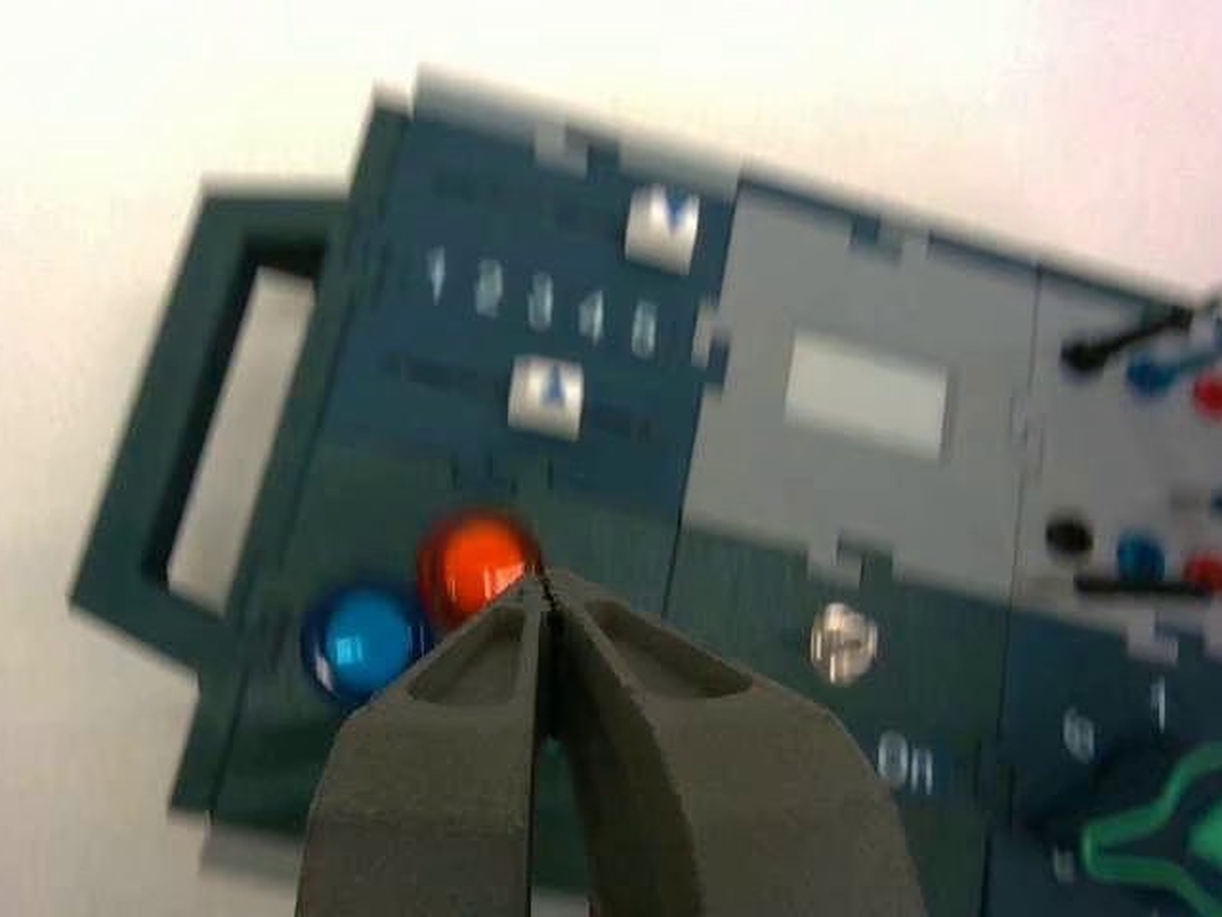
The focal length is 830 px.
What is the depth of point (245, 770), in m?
0.198
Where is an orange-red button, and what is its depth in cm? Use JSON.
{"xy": [478, 553], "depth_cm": 20.6}
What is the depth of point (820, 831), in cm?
6.9
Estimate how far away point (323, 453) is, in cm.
21.5
